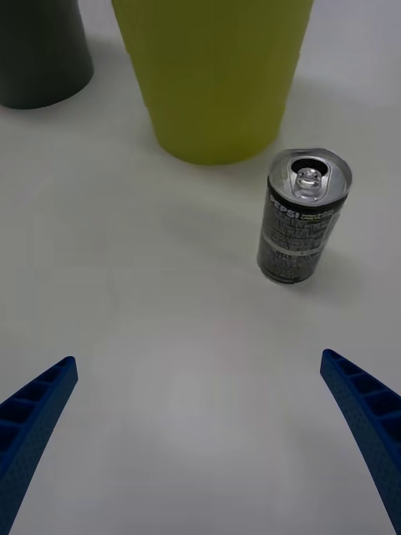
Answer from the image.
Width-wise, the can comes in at 49 millimeters.
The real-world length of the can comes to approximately 106 millimeters.
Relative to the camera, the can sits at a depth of 210 millimeters.
